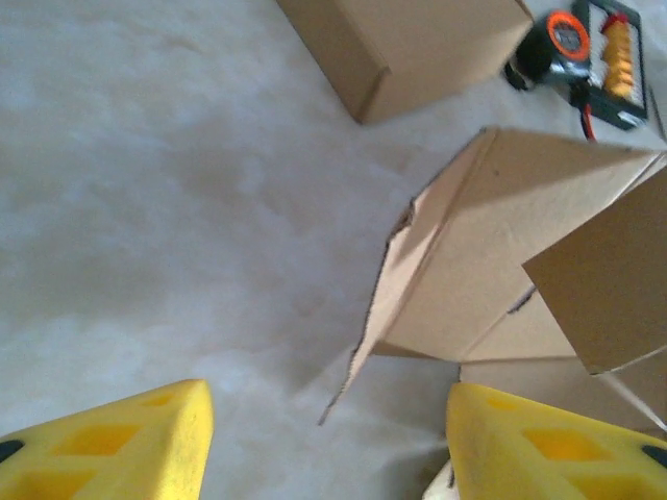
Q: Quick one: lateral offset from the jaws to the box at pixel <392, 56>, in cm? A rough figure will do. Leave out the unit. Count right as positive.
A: 4
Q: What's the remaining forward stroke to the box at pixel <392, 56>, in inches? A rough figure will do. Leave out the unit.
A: 8
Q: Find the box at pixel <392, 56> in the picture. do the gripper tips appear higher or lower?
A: lower
